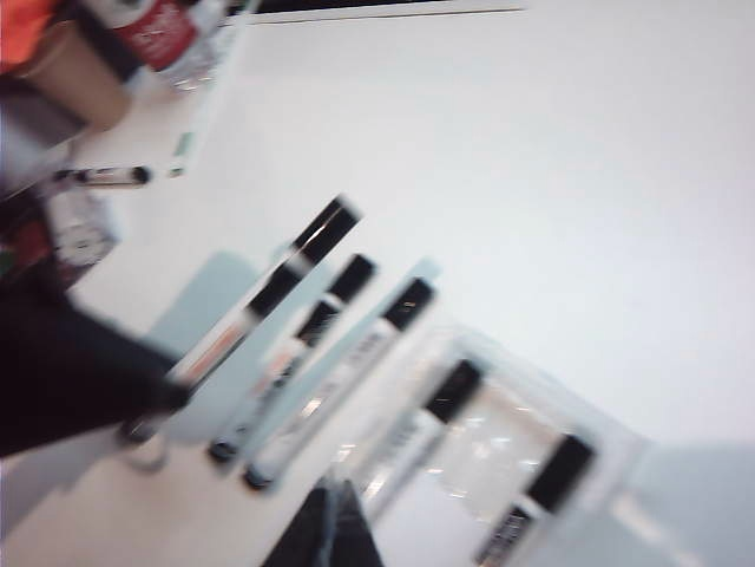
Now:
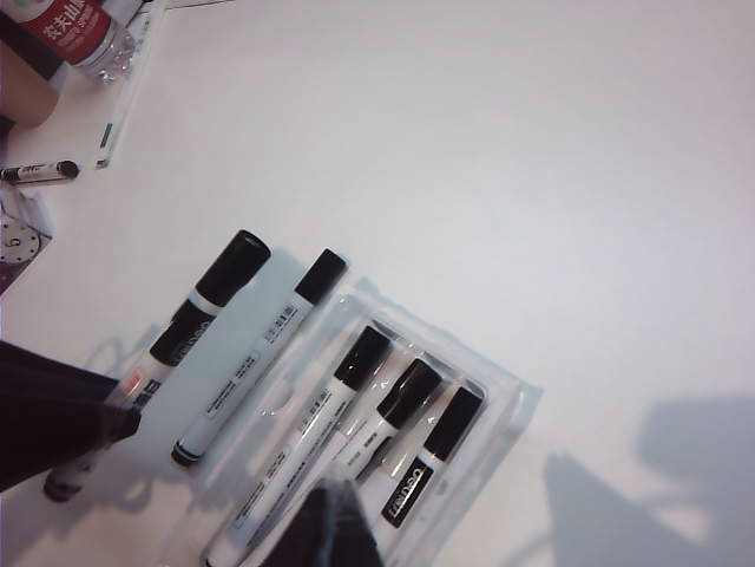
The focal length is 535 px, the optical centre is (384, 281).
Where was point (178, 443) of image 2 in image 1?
[251, 465]
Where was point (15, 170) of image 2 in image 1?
[85, 172]
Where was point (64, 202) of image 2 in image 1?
[134, 207]
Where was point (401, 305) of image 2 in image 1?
[493, 341]
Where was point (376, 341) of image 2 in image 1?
[470, 378]
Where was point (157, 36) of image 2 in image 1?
[236, 51]
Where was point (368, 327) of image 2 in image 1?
[462, 362]
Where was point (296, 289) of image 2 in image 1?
[383, 316]
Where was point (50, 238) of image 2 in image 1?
[116, 242]
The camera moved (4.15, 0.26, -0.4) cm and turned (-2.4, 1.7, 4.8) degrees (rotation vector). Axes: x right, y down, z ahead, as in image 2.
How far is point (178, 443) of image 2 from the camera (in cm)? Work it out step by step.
Match in image 1: (251, 465)
Lens distortion: small
Without the rotation = (251, 465) rotated by (2.4, -1.7, -4.8) degrees = (251, 453)
Disparity in x = 251 − 178 = 73 px
Pixels from centre = 251 − 384 = -133 px
Depth = (focal length × move right − pixels from centre × move ahead) ÷ disparity = (535 × 4.15 − (-133) × (-0.4)) ÷ 73 = (2220.25 − 53.2) ÷ 73 = 2167.05 ÷ 73 = 29.7 cm
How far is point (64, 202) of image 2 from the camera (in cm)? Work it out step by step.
Match in image 1: (134, 207)
Lens distortion: small
Without the rotation = (134, 207) rotated by (2.4, -1.7, -4.8) degrees = (106, 205)
Disparity in x = 106 − 64 = 42 px
Pixels from centre = 106 − 384 = -278 px
Depth = (focal length × move right − pixels from centre × move ahead) ÷ disparity = (535 × 4.15 − (-278) × (-0.4)) ÷ 42 = (2220.25 − 111.2) ÷ 42 = 2109.05 ÷ 42 = 50.2 cm
